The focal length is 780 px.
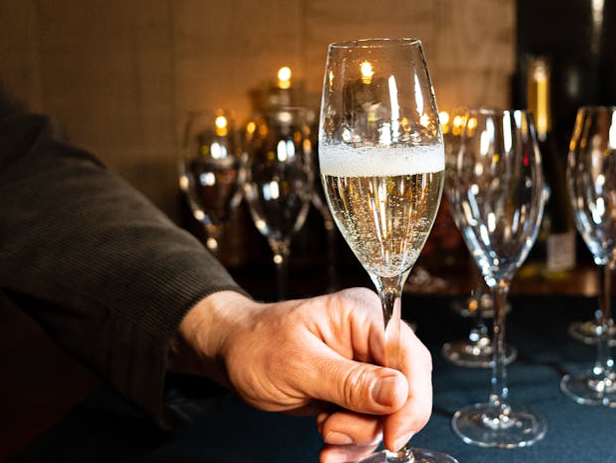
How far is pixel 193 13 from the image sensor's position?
2111 millimetres

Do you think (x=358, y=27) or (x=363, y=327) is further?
(x=358, y=27)

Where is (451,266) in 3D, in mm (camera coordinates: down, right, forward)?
(73, 300, 1612)

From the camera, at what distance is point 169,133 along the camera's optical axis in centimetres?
220

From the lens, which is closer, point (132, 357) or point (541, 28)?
point (132, 357)

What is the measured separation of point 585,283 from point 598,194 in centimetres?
51

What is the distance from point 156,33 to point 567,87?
110 centimetres

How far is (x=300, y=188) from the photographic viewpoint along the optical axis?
1.19 m

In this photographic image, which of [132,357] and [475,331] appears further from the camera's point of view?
[475,331]

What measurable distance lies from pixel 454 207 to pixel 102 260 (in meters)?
0.39

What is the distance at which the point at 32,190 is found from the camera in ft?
2.87

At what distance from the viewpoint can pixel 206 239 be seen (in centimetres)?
182

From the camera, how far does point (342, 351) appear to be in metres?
0.68

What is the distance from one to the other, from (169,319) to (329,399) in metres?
0.20

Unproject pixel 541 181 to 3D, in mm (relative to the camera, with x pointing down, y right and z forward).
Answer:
(-55, 258, 851)

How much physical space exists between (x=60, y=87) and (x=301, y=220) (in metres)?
1.29

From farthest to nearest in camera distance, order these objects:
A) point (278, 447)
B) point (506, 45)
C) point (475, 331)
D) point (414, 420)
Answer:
point (506, 45)
point (475, 331)
point (278, 447)
point (414, 420)

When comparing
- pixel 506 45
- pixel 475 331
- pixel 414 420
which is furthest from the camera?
pixel 506 45

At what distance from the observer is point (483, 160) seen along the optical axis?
2.83ft

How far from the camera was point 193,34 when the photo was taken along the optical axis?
6.95 ft

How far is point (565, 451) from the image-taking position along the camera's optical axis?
0.70m

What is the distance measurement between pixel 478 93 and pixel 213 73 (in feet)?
2.33

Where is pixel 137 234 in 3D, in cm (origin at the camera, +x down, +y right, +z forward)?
(0, -17, 81)
